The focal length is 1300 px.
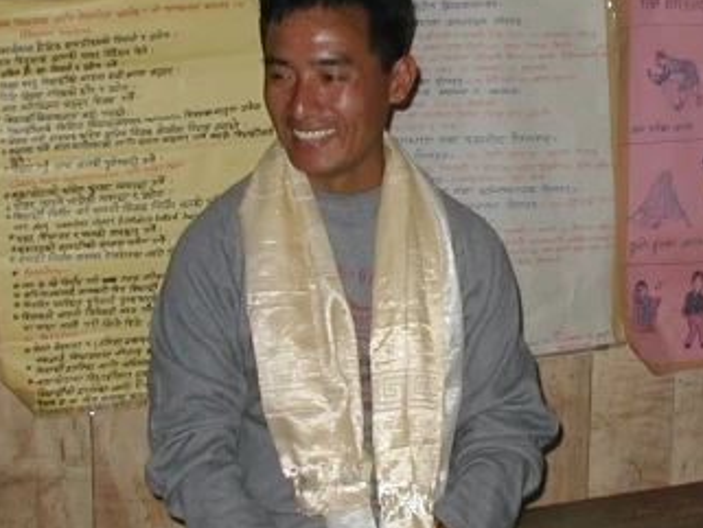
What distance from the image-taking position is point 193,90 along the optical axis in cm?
271

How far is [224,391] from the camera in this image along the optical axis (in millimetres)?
2265

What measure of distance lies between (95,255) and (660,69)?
4.36ft

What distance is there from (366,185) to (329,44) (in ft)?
0.96

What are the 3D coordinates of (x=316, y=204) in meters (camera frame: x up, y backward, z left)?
(0.11, -2.34, 0.06)

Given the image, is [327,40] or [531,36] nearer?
[327,40]

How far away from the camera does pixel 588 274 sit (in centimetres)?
299

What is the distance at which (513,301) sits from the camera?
95.0 inches

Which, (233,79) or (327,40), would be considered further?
(233,79)

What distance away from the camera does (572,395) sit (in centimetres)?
307

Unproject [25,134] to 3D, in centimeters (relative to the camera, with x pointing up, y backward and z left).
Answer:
(26, -267, 65)

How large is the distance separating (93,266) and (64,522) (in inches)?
22.7

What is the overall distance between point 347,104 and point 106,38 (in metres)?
0.66

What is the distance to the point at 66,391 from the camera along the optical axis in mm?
2774

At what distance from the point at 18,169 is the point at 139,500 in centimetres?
76

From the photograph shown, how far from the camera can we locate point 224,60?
2.71 meters

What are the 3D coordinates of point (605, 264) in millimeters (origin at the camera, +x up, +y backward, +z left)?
(0, -2995, -592)

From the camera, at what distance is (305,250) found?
2295 millimetres

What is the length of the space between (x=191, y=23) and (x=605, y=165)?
99cm

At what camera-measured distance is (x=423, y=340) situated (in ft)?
7.51

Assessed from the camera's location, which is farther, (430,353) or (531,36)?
(531,36)
